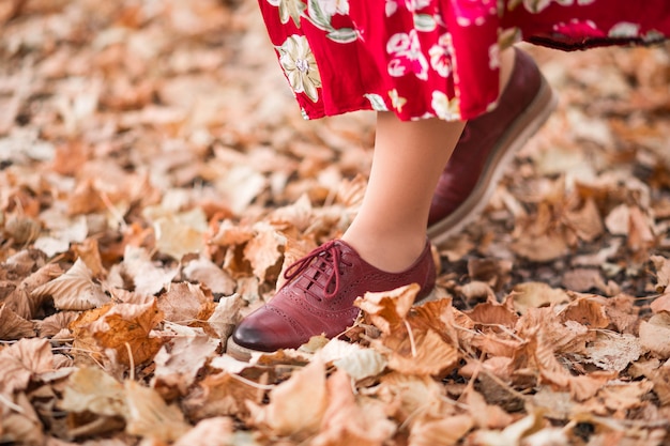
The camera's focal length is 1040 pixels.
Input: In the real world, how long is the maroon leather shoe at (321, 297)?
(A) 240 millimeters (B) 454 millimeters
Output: (A)
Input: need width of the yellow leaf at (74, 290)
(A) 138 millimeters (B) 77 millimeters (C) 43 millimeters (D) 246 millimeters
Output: (B)
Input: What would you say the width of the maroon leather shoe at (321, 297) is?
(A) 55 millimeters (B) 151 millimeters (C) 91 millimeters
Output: (C)
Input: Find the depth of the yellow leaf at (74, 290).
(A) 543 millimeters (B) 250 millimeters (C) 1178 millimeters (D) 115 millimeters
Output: (C)
